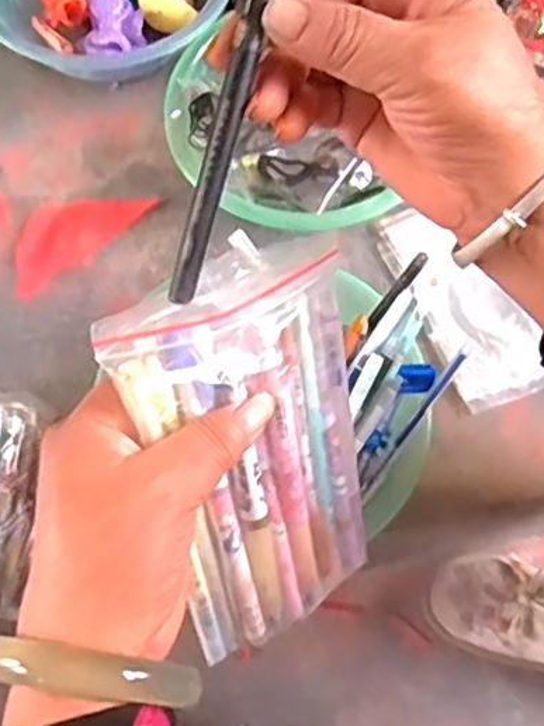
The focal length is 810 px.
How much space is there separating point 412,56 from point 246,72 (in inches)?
2.19

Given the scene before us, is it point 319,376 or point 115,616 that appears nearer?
point 115,616

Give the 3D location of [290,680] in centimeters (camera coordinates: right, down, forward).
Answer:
(1.7, 28.7, 74.9)

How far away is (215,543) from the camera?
33.3 centimetres

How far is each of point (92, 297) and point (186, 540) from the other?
458 mm

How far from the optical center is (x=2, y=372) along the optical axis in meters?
0.676

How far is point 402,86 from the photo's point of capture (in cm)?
25.9

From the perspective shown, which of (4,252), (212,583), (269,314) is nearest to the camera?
(269,314)

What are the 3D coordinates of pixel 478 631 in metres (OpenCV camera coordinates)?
(0.181, 0.235, 0.722)

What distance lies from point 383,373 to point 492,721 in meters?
0.394

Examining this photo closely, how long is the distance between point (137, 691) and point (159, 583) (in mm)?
33

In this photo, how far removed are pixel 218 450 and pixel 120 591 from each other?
58 millimetres

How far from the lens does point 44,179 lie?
746mm

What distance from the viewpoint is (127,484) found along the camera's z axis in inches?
10.92

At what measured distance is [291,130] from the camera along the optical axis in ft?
0.921

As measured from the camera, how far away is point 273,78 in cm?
27.7

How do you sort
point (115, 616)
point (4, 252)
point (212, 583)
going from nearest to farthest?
point (115, 616) → point (212, 583) → point (4, 252)

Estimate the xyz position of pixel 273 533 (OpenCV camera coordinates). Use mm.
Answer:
(1, 72, 346)

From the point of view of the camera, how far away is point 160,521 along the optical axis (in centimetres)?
27.1

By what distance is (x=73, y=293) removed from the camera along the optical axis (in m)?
0.702

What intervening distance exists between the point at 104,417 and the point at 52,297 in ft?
1.425

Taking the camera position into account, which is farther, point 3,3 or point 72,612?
point 3,3

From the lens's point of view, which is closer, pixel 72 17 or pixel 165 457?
pixel 165 457
